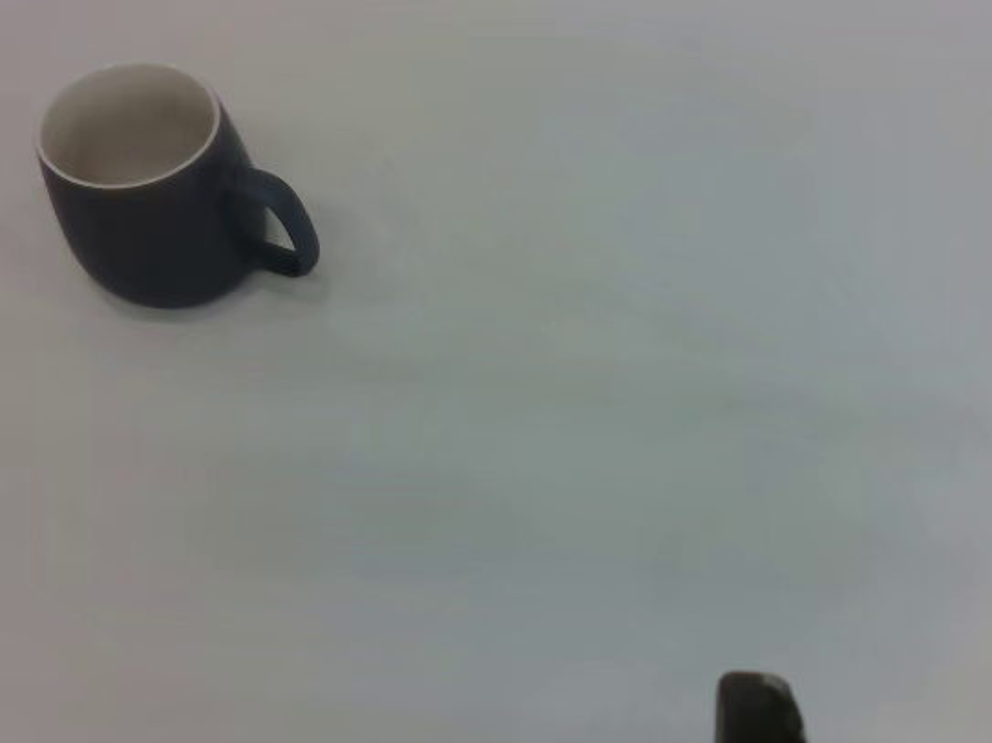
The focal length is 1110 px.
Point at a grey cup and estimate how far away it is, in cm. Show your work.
Location: (156, 181)
Opposite edges: (66, 240), (246, 150)
Apparent size = √((246 − 66)² + (240 − 150)²) = 201 px
Actual size ≈ 9.4 cm
Distance from the camera = focal length × actual size / apparent size = 1110 × 9.4 / 201 = 51.9 cm
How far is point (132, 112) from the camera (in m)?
0.532
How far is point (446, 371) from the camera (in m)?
0.545
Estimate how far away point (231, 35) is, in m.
0.646
